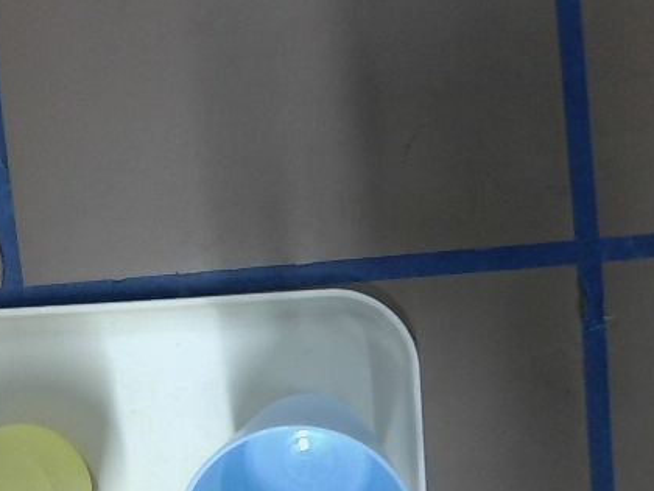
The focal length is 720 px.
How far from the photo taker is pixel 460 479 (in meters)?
0.304

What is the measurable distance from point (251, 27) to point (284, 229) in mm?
83

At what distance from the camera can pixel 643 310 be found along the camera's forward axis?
11.87 inches

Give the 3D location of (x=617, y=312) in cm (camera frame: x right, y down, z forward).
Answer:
(12.2, 2.8, 30.2)

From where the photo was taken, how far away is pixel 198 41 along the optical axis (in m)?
0.301

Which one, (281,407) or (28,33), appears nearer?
(281,407)

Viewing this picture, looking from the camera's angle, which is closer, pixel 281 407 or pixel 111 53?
pixel 281 407

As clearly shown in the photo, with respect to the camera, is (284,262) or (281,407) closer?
(281,407)

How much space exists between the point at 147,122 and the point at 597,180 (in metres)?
0.187

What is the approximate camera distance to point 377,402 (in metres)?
0.300

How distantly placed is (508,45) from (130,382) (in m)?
0.209

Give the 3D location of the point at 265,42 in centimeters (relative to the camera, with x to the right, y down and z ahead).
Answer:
(-2.5, -8.2, 30.1)

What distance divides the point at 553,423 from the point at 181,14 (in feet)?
0.755

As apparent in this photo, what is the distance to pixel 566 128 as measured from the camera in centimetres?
30.0

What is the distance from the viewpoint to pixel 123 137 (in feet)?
0.994

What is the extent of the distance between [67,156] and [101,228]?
32mm

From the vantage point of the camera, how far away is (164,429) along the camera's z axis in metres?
0.302

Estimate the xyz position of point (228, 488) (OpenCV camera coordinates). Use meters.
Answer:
(-0.037, 0.090, 0.264)

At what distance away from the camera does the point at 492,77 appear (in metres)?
0.300

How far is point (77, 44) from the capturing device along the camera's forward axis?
30.2cm

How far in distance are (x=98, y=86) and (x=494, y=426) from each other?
0.218m
